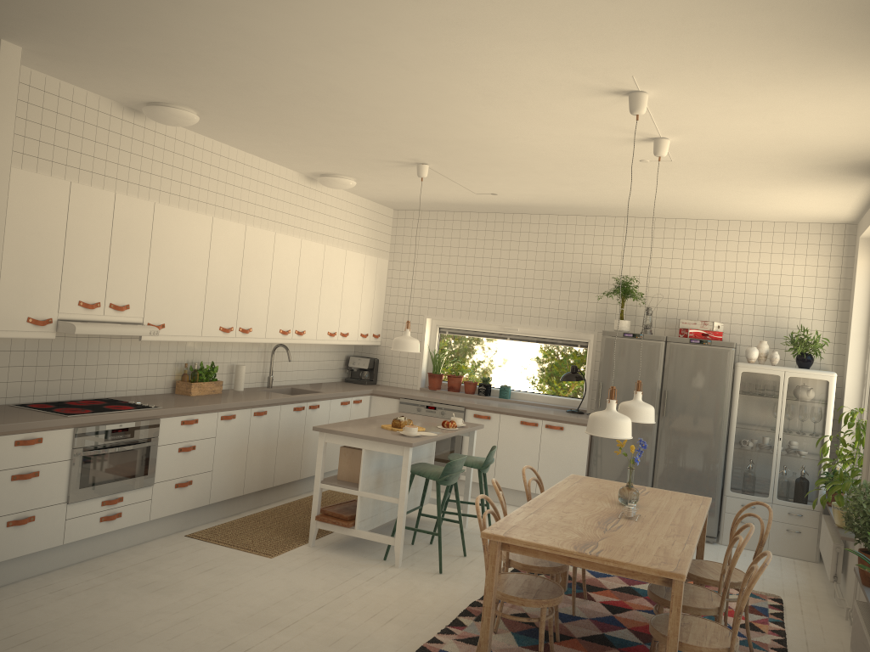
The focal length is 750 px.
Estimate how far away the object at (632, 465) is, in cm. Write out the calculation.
Endpoints: (639, 438), (629, 505)
True span ≈ 38.6 cm
Span in the image = √((639 − 629)² + (505 − 438)²) = 68 px
Depth = focal length × true span / span in the image = 750 × 38.6 / 68 = 425.7 cm
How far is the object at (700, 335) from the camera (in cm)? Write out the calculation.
Endpoints: (678, 332), (722, 336)
True span ≈ 40.1 cm
Span in the image = √((722 − 678)² + (336 − 332)²) = 44 px
Depth = focal length × true span / span in the image = 750 × 40.1 / 44 = 683.5 cm
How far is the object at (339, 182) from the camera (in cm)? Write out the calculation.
Endpoints: (317, 179), (356, 184)
True span ≈ 35.2 cm
Span in the image = √((356 − 317)² + (184 − 179)²) = 39 px
Depth = focal length × true span / span in the image = 750 × 35.2 / 39 = 676.9 cm
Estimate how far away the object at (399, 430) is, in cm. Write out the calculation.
Endpoints: (381, 427), (425, 429)
True span ≈ 33.7 cm
Span in the image = √((425 − 381)² + (429 − 427)²) = 44 px
Depth = focal length × true span / span in the image = 750 × 33.7 / 44 = 574.4 cm
